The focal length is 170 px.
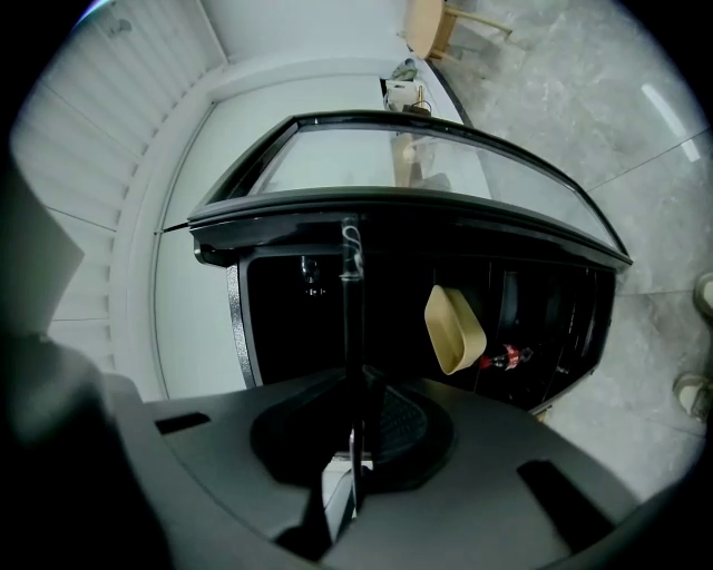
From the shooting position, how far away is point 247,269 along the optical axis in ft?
0.597

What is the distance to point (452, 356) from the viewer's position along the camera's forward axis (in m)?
0.305

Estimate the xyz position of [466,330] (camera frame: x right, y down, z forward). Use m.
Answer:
(0.169, 0.073, 0.236)

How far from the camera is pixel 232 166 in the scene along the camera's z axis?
0.160 m

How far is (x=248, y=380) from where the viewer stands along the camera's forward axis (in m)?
0.193

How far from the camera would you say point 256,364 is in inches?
7.51

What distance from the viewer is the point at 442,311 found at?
14.41 inches

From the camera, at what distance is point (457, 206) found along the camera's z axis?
11.0cm

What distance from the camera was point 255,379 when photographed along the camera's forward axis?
0.193 meters

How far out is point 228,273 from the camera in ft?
0.598
